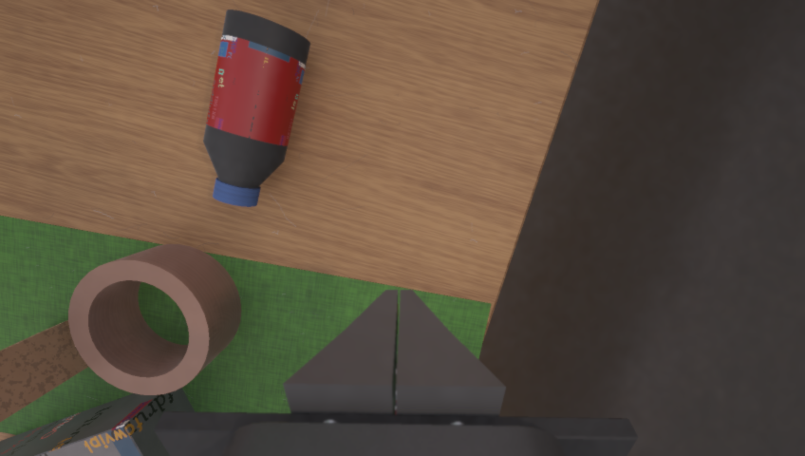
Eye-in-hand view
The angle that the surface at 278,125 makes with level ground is 64 degrees.
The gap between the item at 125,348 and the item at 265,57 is 0.059 m.
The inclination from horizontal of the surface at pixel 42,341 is 90 degrees.
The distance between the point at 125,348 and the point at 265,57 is 0.250 m.
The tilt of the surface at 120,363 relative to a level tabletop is 89 degrees.
